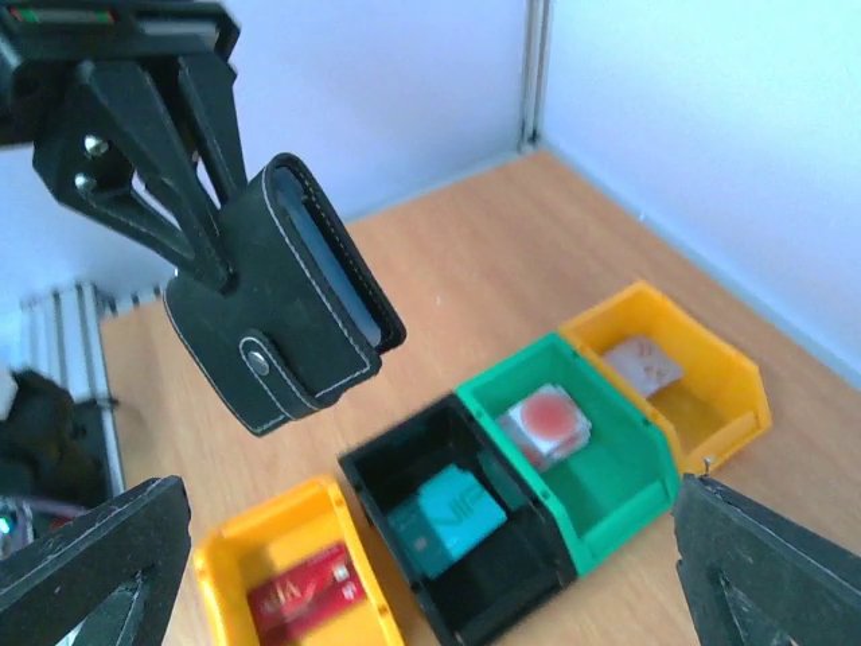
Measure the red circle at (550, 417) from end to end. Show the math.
Real size ~ 5.1 cm
Edges: (522, 417), (576, 417)
Size in pixels = 576 - 522 = 54 px
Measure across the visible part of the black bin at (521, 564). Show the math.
Real size ~ 17.8 cm
Edges: (405, 422), (519, 620)
Size in pixels = sqrt((519 - 405)**2 + (620 - 422)**2) = 228 px
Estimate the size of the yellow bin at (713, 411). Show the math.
Real size ~ 18.0 cm
Edges: (614, 297), (742, 446)
Size in pixels = sqrt((742 - 614)**2 + (446 - 297)**2) = 196 px
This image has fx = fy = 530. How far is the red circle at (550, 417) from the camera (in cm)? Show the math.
Distance from the camera = focal length * real size / size in pixels = 530 * 5.1 / 54 = 50.1 cm
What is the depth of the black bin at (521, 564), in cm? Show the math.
Distance from the camera = focal length * real size / size in pixels = 530 * 17.8 / 228 = 41.4 cm
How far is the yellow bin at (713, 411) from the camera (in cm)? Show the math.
Distance from the camera = focal length * real size / size in pixels = 530 * 18.0 / 196 = 48.7 cm
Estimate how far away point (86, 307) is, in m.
0.69
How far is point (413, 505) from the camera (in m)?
0.48
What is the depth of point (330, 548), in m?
0.47
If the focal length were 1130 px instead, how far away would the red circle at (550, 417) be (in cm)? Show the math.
Distance from the camera = focal length * real size / size in pixels = 1130 * 5.1 / 54 = 106.7 cm
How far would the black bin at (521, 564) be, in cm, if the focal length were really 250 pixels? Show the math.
Distance from the camera = focal length * real size / size in pixels = 250 * 17.8 / 228 = 19.5 cm
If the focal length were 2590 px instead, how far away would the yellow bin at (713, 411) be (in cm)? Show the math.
Distance from the camera = focal length * real size / size in pixels = 2590 * 18.0 / 196 = 237.9 cm
